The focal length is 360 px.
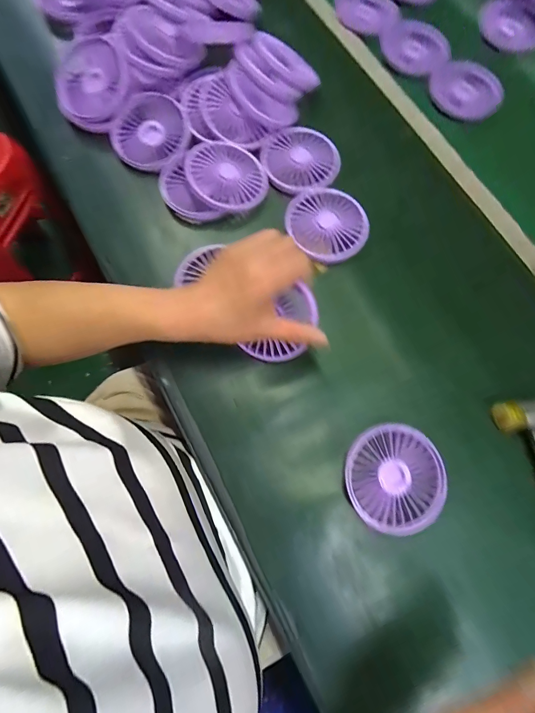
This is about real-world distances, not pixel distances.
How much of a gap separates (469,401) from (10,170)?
0.871 m

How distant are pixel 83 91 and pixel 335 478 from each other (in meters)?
0.510

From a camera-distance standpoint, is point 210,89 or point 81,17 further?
point 81,17

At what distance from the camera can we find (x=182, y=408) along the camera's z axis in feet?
1.133

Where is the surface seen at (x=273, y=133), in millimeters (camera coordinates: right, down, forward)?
(8, -263, 420)

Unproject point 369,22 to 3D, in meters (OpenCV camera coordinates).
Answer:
(0.139, -0.456, 0.484)

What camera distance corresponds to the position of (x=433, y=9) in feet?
1.714

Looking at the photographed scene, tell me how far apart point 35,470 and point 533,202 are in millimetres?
672

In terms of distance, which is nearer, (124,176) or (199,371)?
(199,371)

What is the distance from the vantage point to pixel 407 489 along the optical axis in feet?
1.024

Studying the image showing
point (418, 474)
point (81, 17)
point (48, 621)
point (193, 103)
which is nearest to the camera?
point (48, 621)

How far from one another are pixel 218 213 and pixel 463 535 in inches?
16.25

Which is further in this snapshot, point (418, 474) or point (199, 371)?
point (199, 371)

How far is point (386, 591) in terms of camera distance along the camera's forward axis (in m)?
0.328

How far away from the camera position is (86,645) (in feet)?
0.500

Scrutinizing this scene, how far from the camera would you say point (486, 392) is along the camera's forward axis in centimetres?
37.6

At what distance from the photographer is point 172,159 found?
1.320ft

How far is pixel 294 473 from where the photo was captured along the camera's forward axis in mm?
333

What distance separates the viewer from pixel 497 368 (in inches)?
14.70

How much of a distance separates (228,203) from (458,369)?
306 millimetres

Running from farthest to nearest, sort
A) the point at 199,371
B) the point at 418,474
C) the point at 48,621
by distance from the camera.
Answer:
the point at 199,371, the point at 418,474, the point at 48,621

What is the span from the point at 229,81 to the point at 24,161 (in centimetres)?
53.2

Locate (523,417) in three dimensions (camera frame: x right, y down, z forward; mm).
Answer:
(233, 55, 323)
